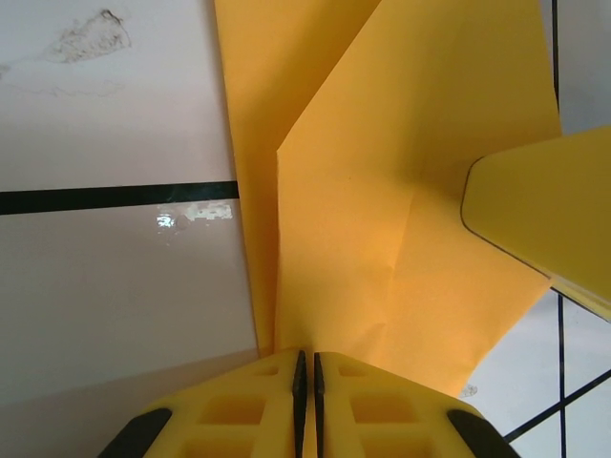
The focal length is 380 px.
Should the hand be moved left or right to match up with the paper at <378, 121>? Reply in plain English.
The paper at <378, 121> lies to the gripper's right.
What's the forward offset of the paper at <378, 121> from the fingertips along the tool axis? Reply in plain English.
To be level with the paper at <378, 121>, the gripper must still advance 0.035 m.
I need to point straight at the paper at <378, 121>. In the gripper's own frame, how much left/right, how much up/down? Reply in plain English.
In the gripper's frame, pointing the fingers straight at the paper at <378, 121> calls for a shift of 0.018 m to the right and 0.054 m up.
